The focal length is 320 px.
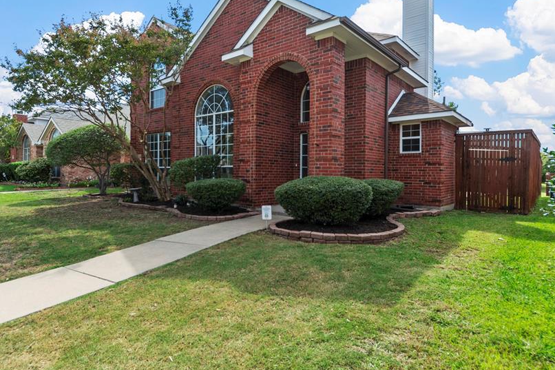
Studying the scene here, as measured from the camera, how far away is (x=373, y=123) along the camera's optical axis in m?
10.1

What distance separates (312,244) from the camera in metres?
6.13

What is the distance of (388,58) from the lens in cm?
964

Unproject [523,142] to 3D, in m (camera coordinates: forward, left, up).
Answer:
(10.06, -7.32, 1.31)

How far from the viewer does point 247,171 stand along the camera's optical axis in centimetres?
988

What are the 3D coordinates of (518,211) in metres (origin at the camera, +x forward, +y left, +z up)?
(10.21, -7.22, -0.78)

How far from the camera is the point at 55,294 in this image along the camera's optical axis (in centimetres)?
383

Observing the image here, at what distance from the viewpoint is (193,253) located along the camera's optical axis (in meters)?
5.54

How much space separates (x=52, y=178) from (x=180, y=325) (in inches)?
970

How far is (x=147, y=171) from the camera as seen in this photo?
38.3 ft

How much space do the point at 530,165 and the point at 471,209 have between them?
82.2 inches

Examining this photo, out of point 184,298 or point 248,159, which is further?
point 248,159

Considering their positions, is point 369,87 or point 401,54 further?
point 401,54

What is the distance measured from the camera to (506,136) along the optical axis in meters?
10.3

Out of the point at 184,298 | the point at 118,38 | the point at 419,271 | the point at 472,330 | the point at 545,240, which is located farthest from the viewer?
the point at 118,38

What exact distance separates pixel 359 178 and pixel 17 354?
870cm

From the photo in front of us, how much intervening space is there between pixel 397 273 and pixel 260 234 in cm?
305

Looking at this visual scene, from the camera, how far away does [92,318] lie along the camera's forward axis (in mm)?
3225

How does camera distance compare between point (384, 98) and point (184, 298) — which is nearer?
point (184, 298)

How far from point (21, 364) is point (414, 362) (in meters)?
3.16

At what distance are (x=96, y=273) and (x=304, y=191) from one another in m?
4.07

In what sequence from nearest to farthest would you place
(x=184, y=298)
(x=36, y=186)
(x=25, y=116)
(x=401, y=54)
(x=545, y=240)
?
(x=184, y=298)
(x=545, y=240)
(x=401, y=54)
(x=36, y=186)
(x=25, y=116)

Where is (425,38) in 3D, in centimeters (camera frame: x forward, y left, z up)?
(1450, -656, 660)
